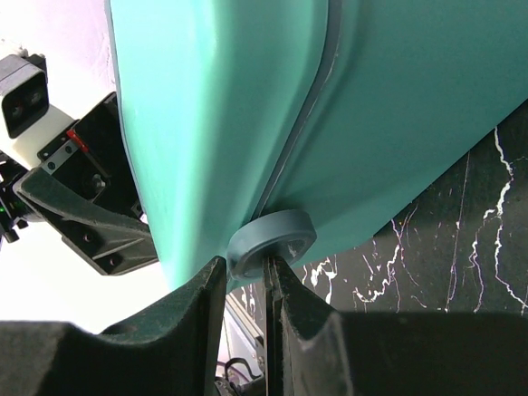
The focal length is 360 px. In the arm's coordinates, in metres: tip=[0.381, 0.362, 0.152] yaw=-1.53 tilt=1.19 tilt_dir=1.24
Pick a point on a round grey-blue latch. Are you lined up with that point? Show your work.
Round grey-blue latch: at (285, 235)
Spot straight below the gripper: (252, 258)
Error right in the picture ~ 0.012 m
Error up in the picture ~ 0.018 m
Picture right, in the arm's axes = (cos(yaw), sin(yaw)) = (cos(-1.53), sin(-1.53)) = (0.041, -0.999)
Picture up, in the arm's axes = (-sin(yaw), cos(yaw)) = (0.999, 0.041)
Move = error right * picture right + error up * picture up = 0.012 * (0.041, -0.999) + 0.018 * (0.999, 0.041) = (0.018, -0.011) m
Target = tip + move = (0.381, 0.362) + (0.018, -0.011) = (0.399, 0.351) m
Distance to move = sqrt(0.018**2 + (-0.011)**2) = 0.021 m
Lined up (within 0.02 m)? 0.021 >= 0.02, so no
